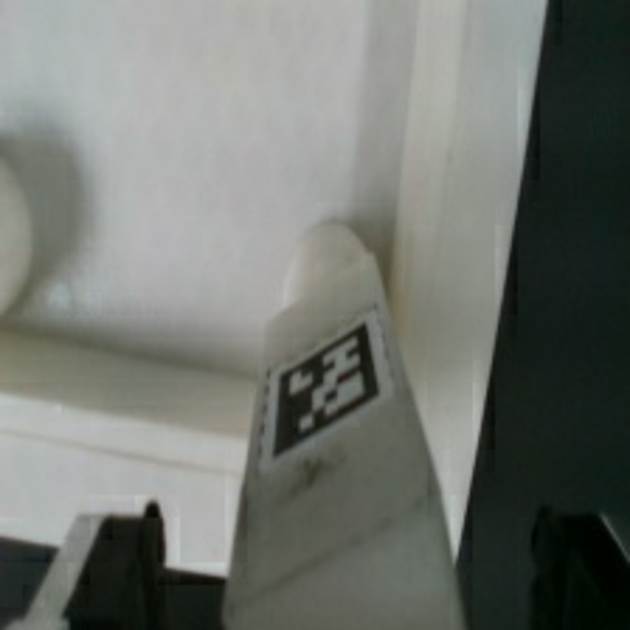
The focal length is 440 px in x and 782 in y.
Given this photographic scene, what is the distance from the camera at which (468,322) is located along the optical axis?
0.425 feet

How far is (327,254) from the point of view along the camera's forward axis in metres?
0.137

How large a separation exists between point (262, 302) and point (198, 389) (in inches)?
1.06

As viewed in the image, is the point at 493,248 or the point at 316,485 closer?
the point at 316,485

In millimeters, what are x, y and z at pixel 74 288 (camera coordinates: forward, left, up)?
(148, 81, 4)

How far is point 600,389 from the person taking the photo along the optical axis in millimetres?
167

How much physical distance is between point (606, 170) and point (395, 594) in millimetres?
135

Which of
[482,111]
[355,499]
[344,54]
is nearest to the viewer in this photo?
[355,499]

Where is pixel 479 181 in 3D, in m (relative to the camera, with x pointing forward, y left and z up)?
(0.122, -0.044, 0.020)

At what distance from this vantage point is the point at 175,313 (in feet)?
0.497

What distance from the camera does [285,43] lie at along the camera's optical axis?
0.138 metres

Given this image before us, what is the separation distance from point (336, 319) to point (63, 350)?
0.101 metres

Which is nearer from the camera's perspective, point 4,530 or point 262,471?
point 262,471

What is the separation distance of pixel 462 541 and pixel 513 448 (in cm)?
2.8

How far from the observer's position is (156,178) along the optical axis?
14.3cm

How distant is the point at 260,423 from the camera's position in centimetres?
8.9

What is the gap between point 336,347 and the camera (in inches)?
3.75

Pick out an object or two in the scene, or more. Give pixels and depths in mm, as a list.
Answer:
- panel (170, 198): 144 mm
- black table (577, 282): 158 mm
- leg (338, 423): 78 mm
